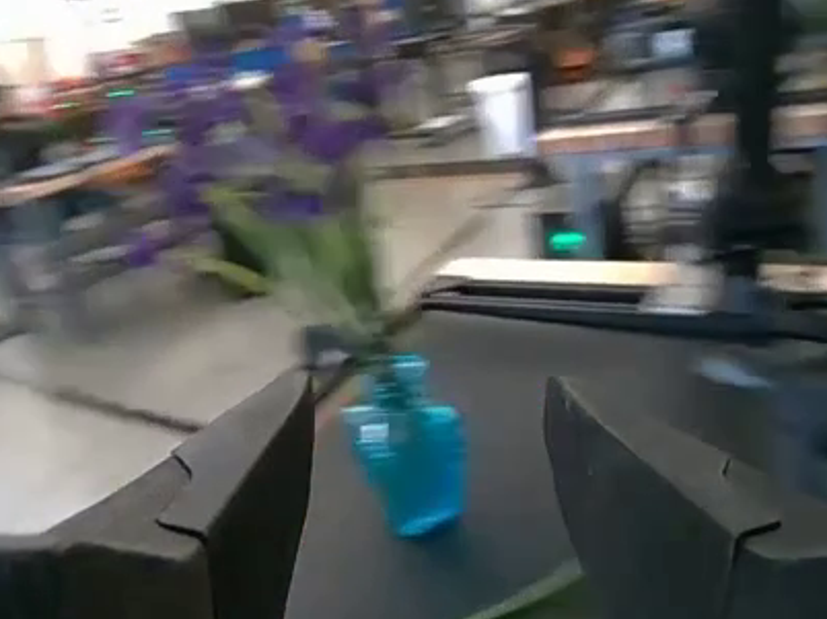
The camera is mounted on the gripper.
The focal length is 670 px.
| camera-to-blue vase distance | 482 millimeters |
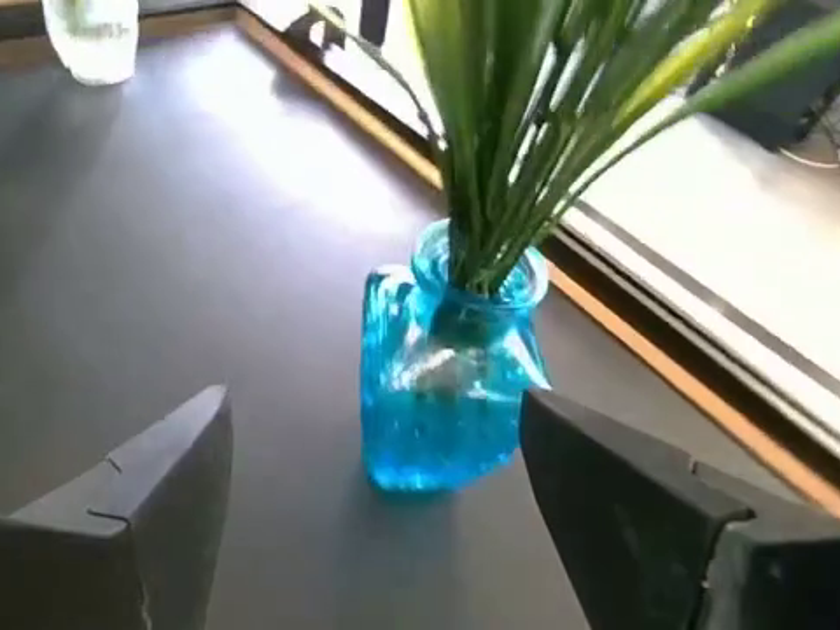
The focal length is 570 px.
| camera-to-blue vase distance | 190 millimeters |
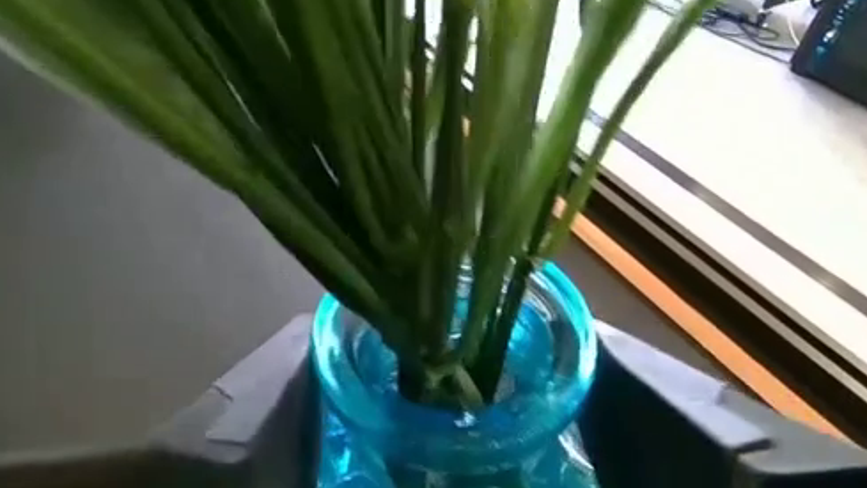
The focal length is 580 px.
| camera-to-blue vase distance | 85 millimeters |
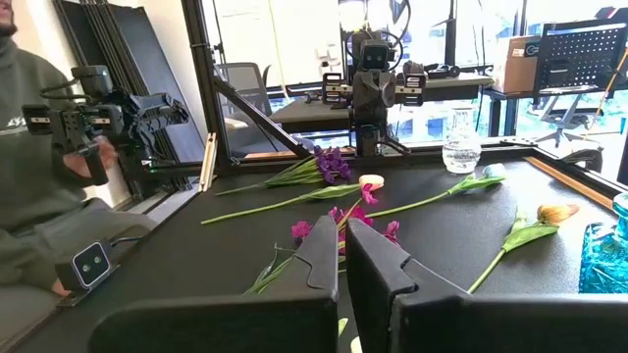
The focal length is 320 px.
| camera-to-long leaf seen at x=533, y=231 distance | 408 millimeters |
